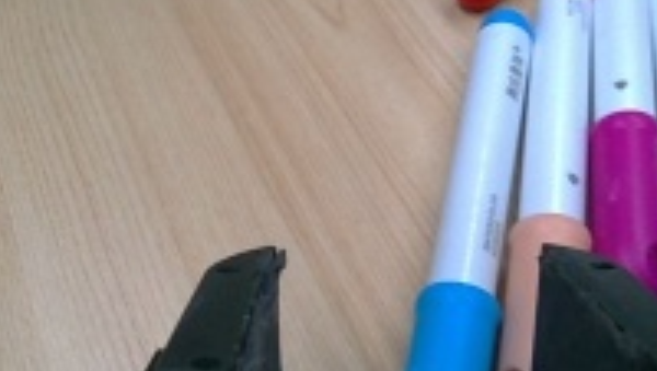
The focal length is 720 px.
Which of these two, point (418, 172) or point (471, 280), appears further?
point (418, 172)

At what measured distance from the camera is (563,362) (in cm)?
8.3

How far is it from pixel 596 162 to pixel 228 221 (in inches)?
3.45

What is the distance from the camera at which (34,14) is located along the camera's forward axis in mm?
229

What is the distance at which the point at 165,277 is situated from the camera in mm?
167

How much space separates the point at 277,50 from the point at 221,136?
34mm

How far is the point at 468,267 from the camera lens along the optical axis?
0.478 ft

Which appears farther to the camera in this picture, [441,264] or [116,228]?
[116,228]

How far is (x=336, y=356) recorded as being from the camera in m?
0.152

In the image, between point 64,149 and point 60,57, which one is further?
point 60,57

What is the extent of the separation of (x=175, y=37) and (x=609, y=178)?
0.428 ft

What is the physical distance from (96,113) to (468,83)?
0.332 feet

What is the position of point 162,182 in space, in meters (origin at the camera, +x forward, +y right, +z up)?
(0.185, -0.042, 0.000)

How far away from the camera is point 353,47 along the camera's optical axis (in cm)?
21.0

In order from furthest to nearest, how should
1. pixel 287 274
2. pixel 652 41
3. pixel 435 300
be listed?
pixel 652 41
pixel 287 274
pixel 435 300

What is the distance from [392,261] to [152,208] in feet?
0.202

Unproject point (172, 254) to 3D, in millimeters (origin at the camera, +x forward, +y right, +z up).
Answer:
(171, -37, -17)

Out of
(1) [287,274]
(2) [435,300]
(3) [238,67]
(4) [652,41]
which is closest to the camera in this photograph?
(2) [435,300]

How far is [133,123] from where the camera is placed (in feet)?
0.651

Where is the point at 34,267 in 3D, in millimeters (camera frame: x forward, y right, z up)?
(172, -70, -20)

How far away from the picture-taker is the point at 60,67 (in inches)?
8.42

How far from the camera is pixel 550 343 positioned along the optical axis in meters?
0.087

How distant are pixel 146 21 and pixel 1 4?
4.9 centimetres
